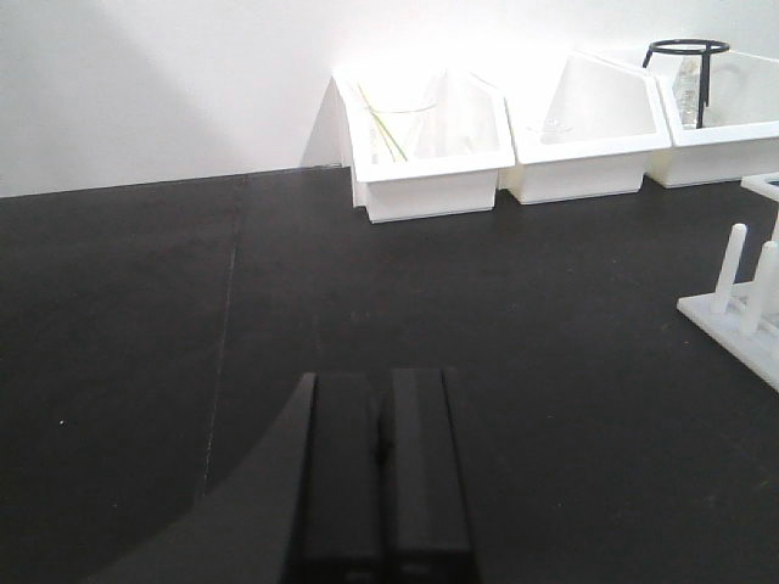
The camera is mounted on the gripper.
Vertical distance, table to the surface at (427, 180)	4.6 centimeters
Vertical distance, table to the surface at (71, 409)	0.0 centimeters
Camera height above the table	25.2 centimeters
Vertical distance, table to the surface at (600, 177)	2.7 centimeters
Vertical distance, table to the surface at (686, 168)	2.5 centimeters
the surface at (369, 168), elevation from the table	6.3 centimeters
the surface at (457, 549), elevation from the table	18.8 centimeters
